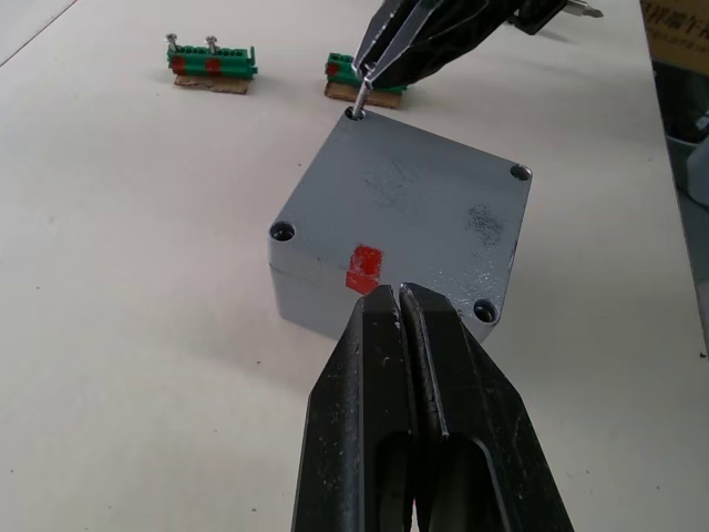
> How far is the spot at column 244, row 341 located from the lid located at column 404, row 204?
85 mm
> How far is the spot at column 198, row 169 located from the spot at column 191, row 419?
124 mm
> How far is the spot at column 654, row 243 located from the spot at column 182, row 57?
275 mm
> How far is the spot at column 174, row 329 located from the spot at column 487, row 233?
126 mm
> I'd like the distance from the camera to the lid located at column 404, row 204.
146 mm
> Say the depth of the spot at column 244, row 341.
175 mm
